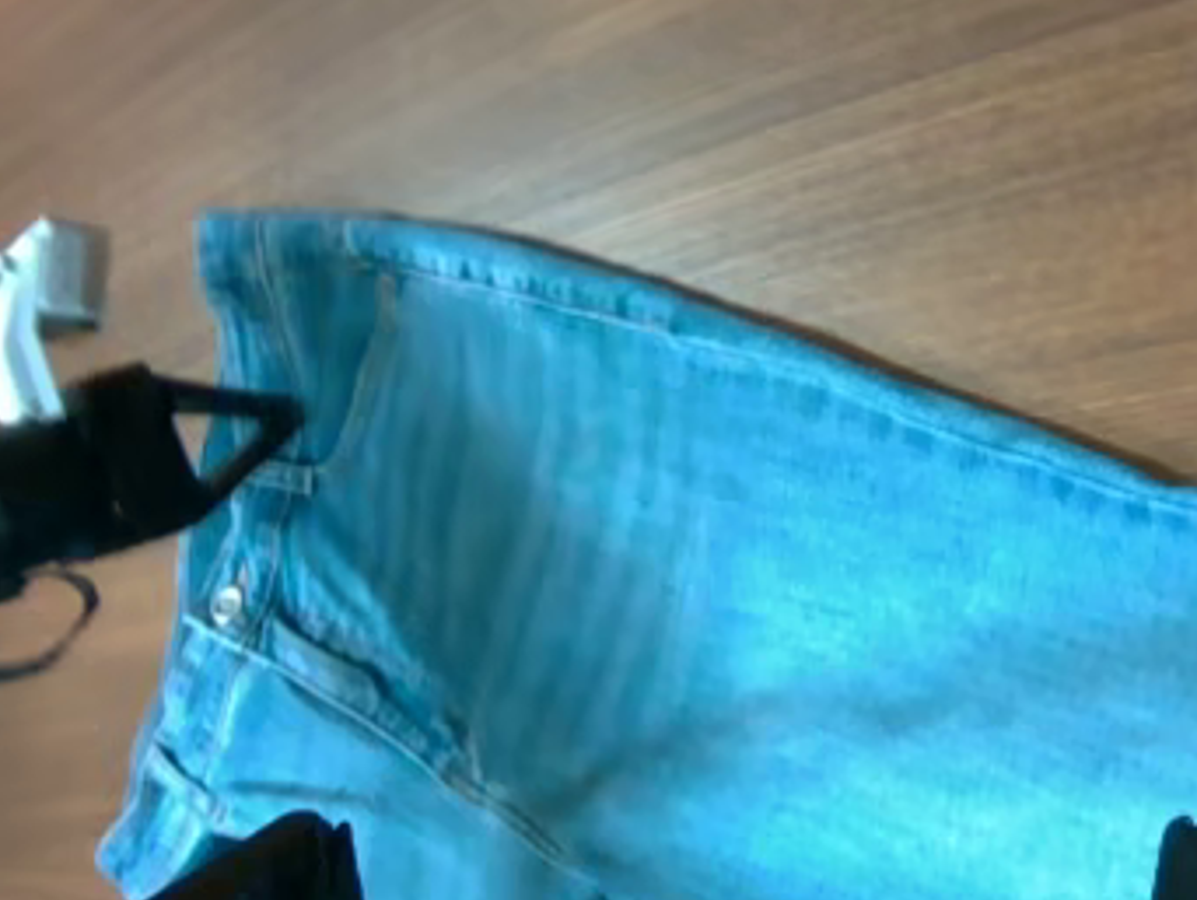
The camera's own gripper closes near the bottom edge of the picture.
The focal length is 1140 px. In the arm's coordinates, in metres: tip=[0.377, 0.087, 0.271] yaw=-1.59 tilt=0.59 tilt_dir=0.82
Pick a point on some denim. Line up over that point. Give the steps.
Denim: at (754, 667)
Where the gripper would land: (1170, 536)
Gap right in the picture ~ -0.142 m
Gap up in the picture ~ -0.057 m
Picture right, in the arm's axes = (cos(yaw), sin(yaw)) = (cos(-1.59), sin(-1.59)) = (-0.019, -1.000)
Picture up, in the arm's axes = (-sin(yaw), cos(yaw)) = (1.000, -0.019)
Move = gap right * picture right + gap up * picture up = -0.142 * (-0.019, -1.000) + (-0.057) * (1.000, -0.019) = (-0.054, 0.143) m
Target = tip + move = (0.377, 0.087) + (-0.054, 0.143) = (0.323, 0.230) m
Distance to move = sqrt((-0.054)**2 + 0.143**2) = 0.153 m
Lined up already (within 0.02 m)? 0.153 >= 0.02, so no
